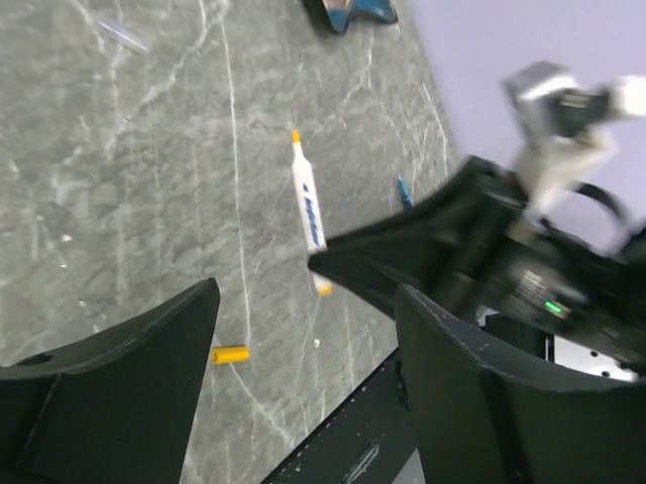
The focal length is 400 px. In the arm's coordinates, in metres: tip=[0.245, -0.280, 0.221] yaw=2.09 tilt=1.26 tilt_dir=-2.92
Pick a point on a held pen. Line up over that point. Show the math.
Held pen: pixel (308, 207)
Where the gripper would land: (133, 318)
Offset right in the picture ≈ 0.051 m
Offset up in the picture ≈ 0.064 m
Picture right, in the arm's axes = (cos(yaw), sin(yaw)) = (cos(2.09), sin(2.09)) = (-0.496, 0.868)
Picture up, in the arm's axes = (-sin(yaw), cos(yaw)) = (-0.868, -0.496)
Move = offset right × picture right + offset up × picture up = 0.051 × (-0.496, 0.868) + 0.064 × (-0.868, -0.496) = (-0.081, 0.013) m
Target = tip + move = (0.245, -0.280) + (-0.081, 0.013) = (0.164, -0.267) m
Length of the move = √((-0.081)² + 0.013²) = 0.082 m
Lined up already (within 0.02 m)? 0.082 ≥ 0.02, so no
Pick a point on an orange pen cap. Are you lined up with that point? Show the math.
Orange pen cap: pixel (229, 353)
Where the gripper would land: (133, 318)
Offset right in the picture ≈ 0.081 m
Offset up in the picture ≈ -0.024 m
Picture right, in the arm's axes = (cos(yaw), sin(yaw)) = (cos(2.09), sin(2.09)) = (-0.496, 0.868)
Picture up, in the arm's axes = (-sin(yaw), cos(yaw)) = (-0.868, -0.496)
Move = offset right × picture right + offset up × picture up = 0.081 × (-0.496, 0.868) + (-0.024) × (-0.868, -0.496) = (-0.019, 0.082) m
Target = tip + move = (0.245, -0.280) + (-0.019, 0.082) = (0.226, -0.198) m
Length of the move = √((-0.019)² + 0.082²) = 0.084 m
Lined up (within 0.02 m)? 0.084 ≥ 0.02, so no
